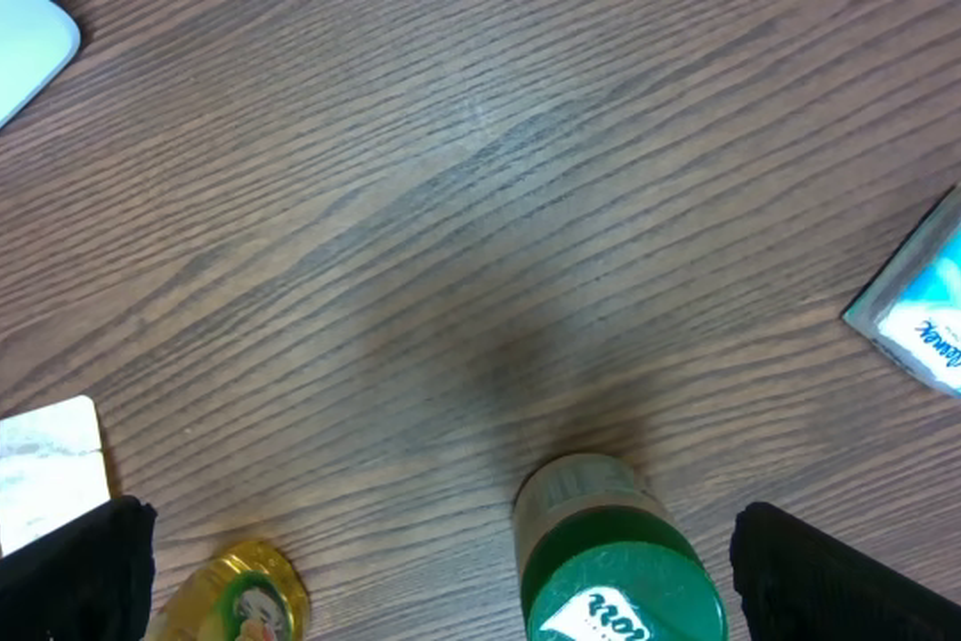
Prompt: Which of the yellow bottle located at (239, 600) or the blue tissue pack located at (952, 292) would a wiper moving downward from the image's top border reach sooner?
Response: the blue tissue pack

Prompt: In which direction, right or left, would the yellow bottle located at (239, 600) travel across the frame if it were taken away from the middle?
Response: left

Prompt: For the yellow bottle located at (239, 600) to have a smaller x coordinate than the green-lidded jar located at (614, 568), which way must the x-axis increase across the image: left or right?
Response: right

Prompt: If the picture were reflected across its vertical centre line, is the blue tissue pack located at (952, 292) then to the left or right of the green-lidded jar located at (614, 568)?
Response: left

Prompt: If the gripper must avoid moving toward the blue tissue pack located at (952, 292), should it shift right or left in the camera image?
Response: left

